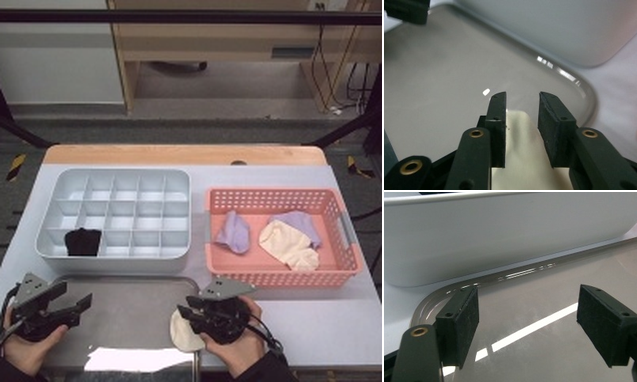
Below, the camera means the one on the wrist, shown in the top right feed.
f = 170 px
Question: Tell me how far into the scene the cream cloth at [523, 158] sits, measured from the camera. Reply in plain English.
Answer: The photo places the cream cloth at [523, 158] at a depth of 0.098 m.

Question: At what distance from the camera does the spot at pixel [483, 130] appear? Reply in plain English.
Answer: From where the picture was taken, the spot at pixel [483, 130] is about 0.072 m away.

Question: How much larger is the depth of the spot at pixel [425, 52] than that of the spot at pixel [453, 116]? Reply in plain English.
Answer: Along the optical axis, the spot at pixel [425, 52] is offset behind the spot at pixel [453, 116] by 0.067 m.

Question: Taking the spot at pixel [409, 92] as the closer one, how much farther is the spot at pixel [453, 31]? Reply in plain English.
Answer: The spot at pixel [453, 31] is more remote from the camera than the spot at pixel [409, 92] by 0.060 m.

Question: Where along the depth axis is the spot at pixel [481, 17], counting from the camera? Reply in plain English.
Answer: The photo places the spot at pixel [481, 17] at a depth of 0.258 m.

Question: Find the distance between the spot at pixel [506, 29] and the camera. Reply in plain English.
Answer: The z-distance from the camera to the spot at pixel [506, 29] is 0.228 m.

